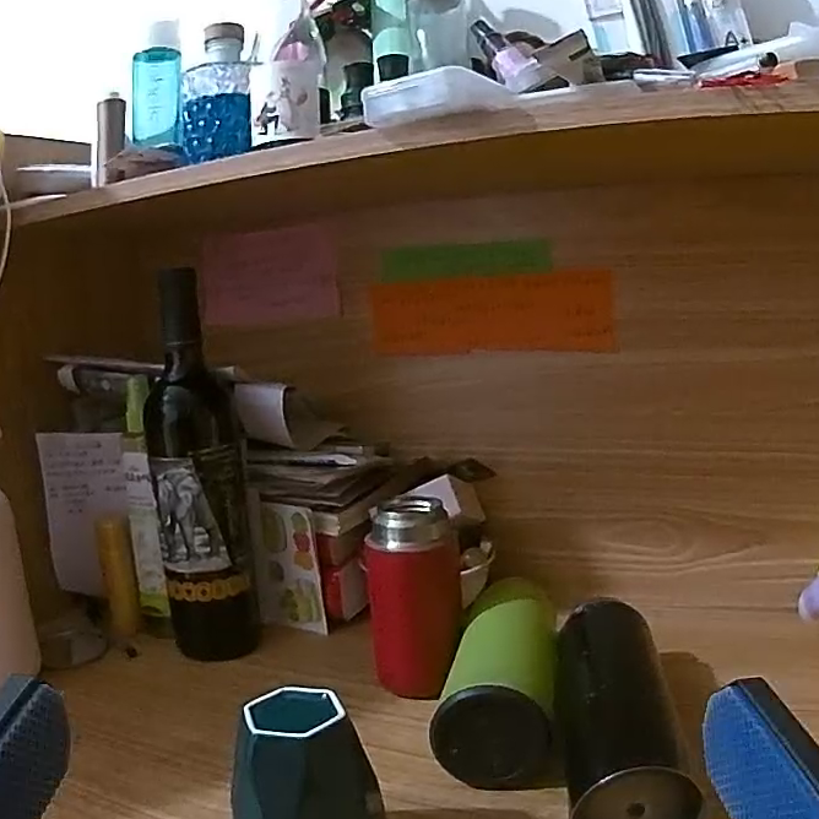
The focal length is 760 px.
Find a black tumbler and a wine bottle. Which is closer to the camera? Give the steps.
Black tumbler: pixel (632, 797), depth ~ 30.3 cm
Wine bottle: pixel (189, 410), depth ~ 53.4 cm
Comparison: 30.3 < 53.4
Closer to the camera: black tumbler
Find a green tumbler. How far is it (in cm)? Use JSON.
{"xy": [495, 703], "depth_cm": 37.6}
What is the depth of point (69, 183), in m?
0.564
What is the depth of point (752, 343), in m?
0.530
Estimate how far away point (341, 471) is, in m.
0.583
